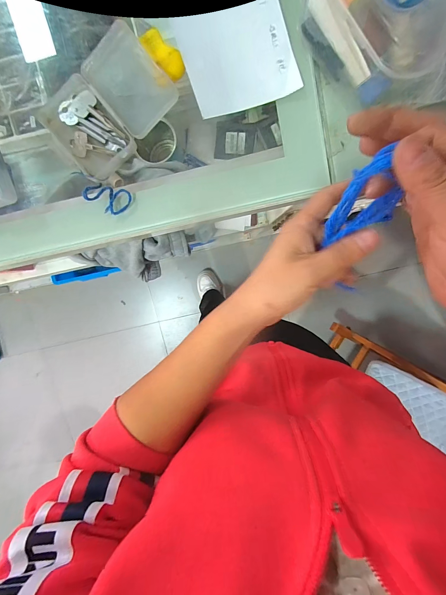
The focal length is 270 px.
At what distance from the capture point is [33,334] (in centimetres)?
144.1

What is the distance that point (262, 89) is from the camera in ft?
0.989

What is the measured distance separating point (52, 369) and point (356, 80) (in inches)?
72.86

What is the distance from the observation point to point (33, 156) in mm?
588

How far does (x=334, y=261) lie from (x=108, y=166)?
0.910 feet

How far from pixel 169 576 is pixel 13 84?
77.6 cm

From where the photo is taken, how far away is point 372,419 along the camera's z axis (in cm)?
21.6

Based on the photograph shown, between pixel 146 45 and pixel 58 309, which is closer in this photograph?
pixel 146 45

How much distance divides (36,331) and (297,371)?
1.570 meters

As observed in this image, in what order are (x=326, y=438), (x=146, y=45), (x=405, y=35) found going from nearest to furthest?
(x=326, y=438) → (x=405, y=35) → (x=146, y=45)

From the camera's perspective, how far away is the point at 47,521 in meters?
0.177

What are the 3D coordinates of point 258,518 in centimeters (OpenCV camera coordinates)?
(1.9, 12.0, 14.7)

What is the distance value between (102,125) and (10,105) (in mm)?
408

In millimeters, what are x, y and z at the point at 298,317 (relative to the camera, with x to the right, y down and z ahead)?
(335, 87, 1198)

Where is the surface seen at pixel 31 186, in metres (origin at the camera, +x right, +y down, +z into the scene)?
(-0.440, -0.255, 0.620)

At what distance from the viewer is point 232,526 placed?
14.4 cm

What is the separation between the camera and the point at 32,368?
4.980 feet

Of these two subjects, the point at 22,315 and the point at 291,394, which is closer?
the point at 291,394

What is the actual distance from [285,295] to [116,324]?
1798 mm

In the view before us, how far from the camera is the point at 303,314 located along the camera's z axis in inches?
46.56

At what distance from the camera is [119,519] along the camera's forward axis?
0.625 ft

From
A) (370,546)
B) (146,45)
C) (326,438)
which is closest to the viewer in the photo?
(370,546)

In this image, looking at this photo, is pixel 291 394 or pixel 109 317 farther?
pixel 109 317
